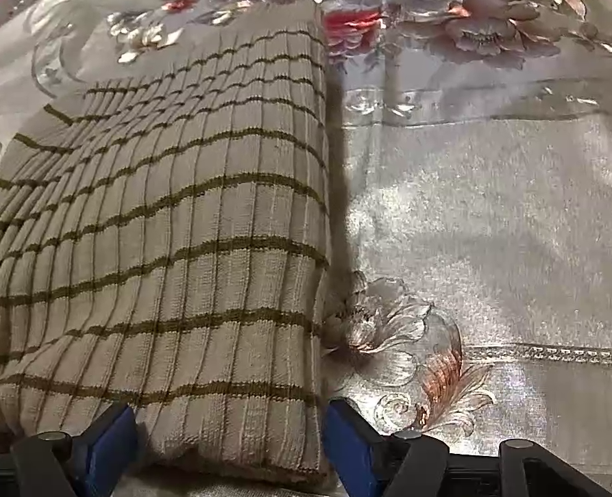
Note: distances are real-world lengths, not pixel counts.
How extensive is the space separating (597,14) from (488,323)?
11.57 inches

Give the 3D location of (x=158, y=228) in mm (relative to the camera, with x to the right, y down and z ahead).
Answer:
(-57, -8, 193)

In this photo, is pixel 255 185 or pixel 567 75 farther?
pixel 567 75

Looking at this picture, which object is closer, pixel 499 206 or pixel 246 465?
pixel 246 465

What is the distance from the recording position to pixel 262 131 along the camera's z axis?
208 millimetres

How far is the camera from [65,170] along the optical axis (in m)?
0.240

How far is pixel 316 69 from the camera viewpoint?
0.851 feet

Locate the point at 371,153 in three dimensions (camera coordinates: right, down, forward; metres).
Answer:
(0.035, -0.050, 0.263)

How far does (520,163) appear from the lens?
24.0 cm

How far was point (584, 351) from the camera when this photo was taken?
174 millimetres

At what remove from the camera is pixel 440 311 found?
0.198 meters

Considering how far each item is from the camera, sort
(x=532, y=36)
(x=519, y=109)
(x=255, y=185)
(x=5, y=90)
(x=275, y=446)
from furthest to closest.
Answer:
1. (x=5, y=90)
2. (x=532, y=36)
3. (x=519, y=109)
4. (x=255, y=185)
5. (x=275, y=446)

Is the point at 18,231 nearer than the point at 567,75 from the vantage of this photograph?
Yes

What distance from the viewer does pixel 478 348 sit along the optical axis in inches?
7.24

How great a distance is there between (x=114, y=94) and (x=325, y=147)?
0.495ft

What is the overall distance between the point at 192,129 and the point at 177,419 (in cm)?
13.3

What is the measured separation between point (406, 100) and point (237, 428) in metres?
0.213

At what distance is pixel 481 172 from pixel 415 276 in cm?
7.0

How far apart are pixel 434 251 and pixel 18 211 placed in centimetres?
19.8

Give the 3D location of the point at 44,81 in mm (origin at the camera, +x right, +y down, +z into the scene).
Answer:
(-234, -160, 411)

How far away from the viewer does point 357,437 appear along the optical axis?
10.4cm

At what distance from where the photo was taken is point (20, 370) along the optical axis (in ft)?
0.536

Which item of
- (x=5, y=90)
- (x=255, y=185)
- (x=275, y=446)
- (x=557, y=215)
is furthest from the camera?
(x=5, y=90)
